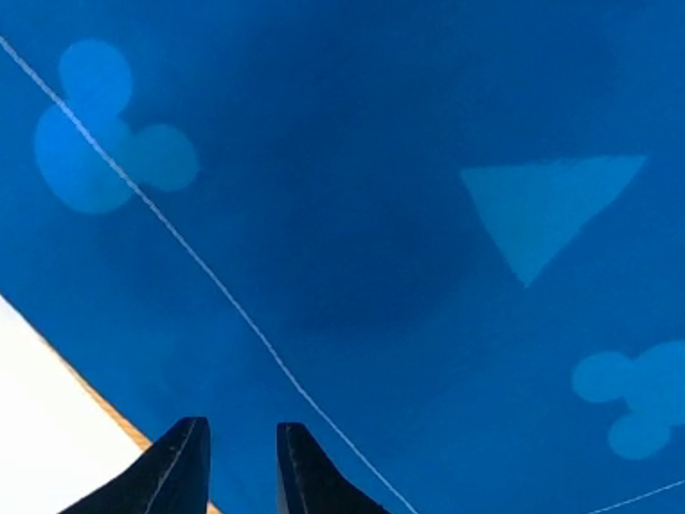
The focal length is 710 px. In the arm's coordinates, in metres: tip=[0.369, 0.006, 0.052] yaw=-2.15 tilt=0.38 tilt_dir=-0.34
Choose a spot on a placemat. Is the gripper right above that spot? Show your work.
Placemat: at (419, 96)
Where the gripper would land: (257, 363)
Error right in the picture ~ 0.032 m
Error up in the picture ~ 0.065 m
Picture right, in the arm's axes = (cos(yaw), sin(yaw)) = (cos(-2.15), sin(-2.15)) = (-0.547, -0.837)
Picture up, in the arm's axes = (-sin(yaw), cos(yaw)) = (0.837, -0.547)
Move = error right * picture right + error up * picture up = 0.032 * (-0.547, -0.837) + 0.065 * (0.837, -0.547) = (0.037, -0.062) m
Goal = tip + move = (0.369, 0.006) + (0.037, -0.062) = (0.406, -0.056) m
Length of the move = sqrt(0.037**2 + (-0.062)**2) = 0.072 m
Lined up (within 0.02 m)? 0.072 >= 0.02, so no
